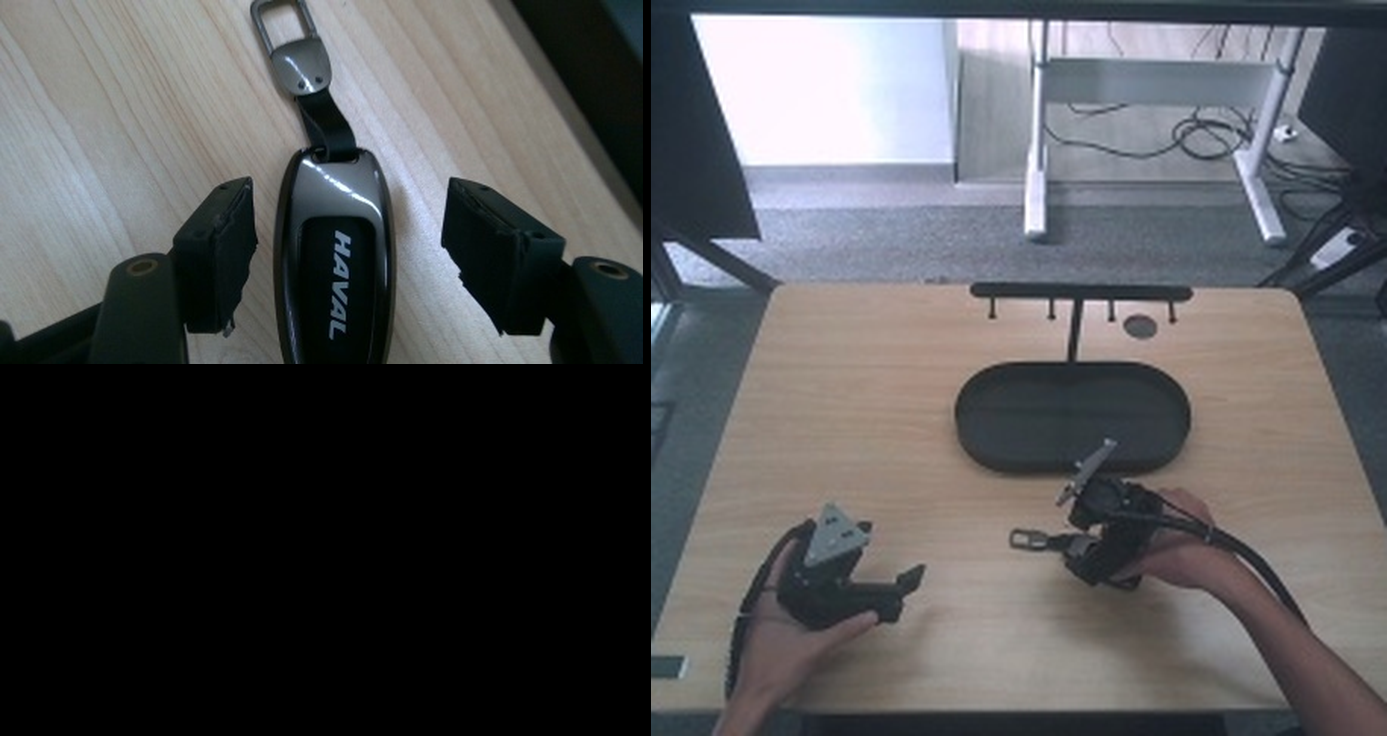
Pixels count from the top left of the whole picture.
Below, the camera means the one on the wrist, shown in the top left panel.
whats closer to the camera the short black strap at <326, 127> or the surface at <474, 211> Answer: the surface at <474, 211>
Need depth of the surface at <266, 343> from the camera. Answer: 12 cm
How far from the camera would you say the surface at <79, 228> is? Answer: 12 cm
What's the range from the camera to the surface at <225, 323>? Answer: 7 cm
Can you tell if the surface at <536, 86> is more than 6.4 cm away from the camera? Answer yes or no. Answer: yes
